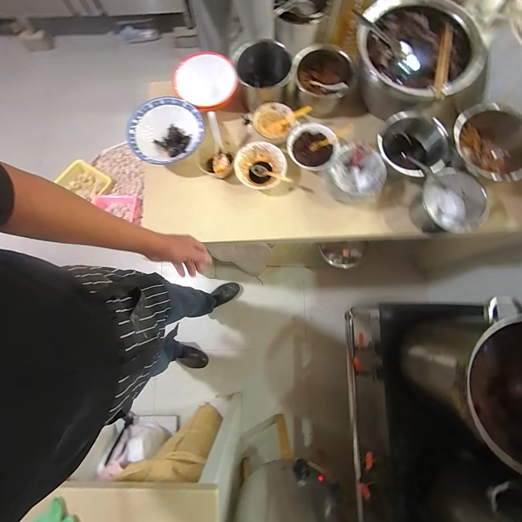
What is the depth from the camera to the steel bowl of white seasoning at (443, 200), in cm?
64.7
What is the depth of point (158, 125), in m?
0.651
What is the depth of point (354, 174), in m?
0.633
